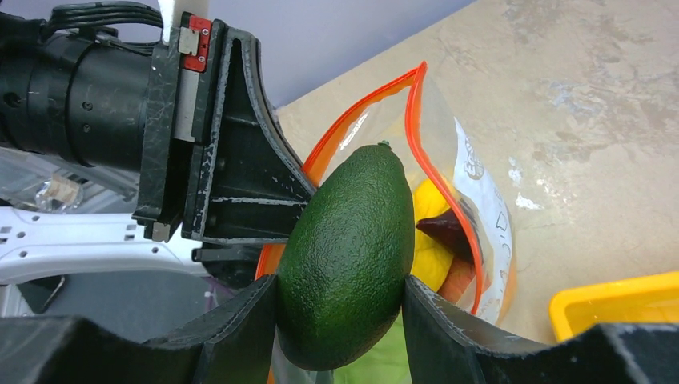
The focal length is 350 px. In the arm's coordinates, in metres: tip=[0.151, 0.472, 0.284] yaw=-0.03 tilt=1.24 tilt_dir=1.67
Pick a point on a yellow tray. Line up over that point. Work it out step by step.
Yellow tray: pixel (640, 299)
Spot straight below the gripper: (340, 281)
Error right in the picture: about 0.188 m
Error up in the picture: about 0.019 m, after correcting for the viewing angle (in raw pixels, the point is below the landing spot)
Picture right, in the arm's axes = (cos(yaw), sin(yaw)) = (cos(-0.03), sin(-0.03)) = (1.000, -0.030)
Picture up, in the arm's axes = (-sin(yaw), cos(yaw)) = (0.030, 1.000)
Move = error right * picture right + error up * picture up = 0.188 * (1.000, -0.030) + 0.019 * (0.030, 1.000) = (0.189, 0.013) m
Target = tip + move = (0.151, 0.472) + (0.189, 0.013) = (0.340, 0.485) m
Distance to move = sqrt(0.189^2 + 0.013^2) = 0.189 m
Lined up already (within 0.02 m)? 0.189 >= 0.02, so no
